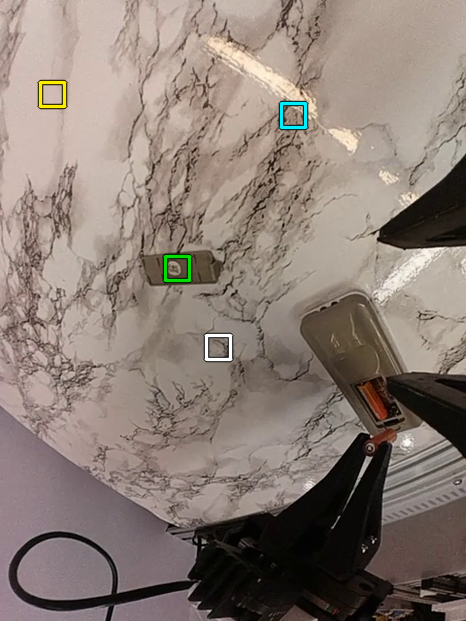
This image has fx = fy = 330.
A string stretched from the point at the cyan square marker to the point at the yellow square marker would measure 0.170 m.
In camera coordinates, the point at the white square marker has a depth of 0.264 m.
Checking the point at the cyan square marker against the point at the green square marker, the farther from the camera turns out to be the point at the green square marker.
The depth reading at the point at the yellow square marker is 0.177 m.
